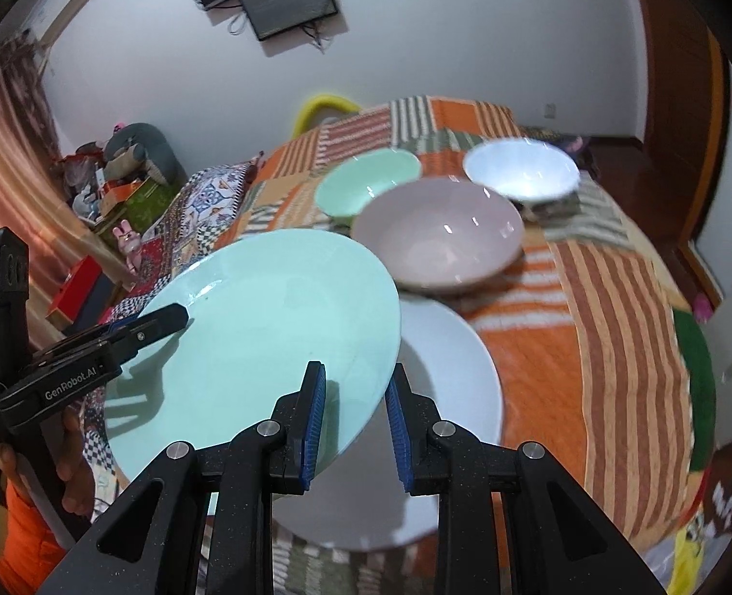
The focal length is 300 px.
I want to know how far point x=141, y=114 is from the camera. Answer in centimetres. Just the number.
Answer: 110.4
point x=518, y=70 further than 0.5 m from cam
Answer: Yes.
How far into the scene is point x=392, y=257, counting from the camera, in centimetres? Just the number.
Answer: 29.5
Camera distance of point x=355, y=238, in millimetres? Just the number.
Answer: 267
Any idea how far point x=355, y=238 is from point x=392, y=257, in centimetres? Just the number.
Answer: 4.7
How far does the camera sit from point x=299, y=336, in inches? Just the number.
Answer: 5.9
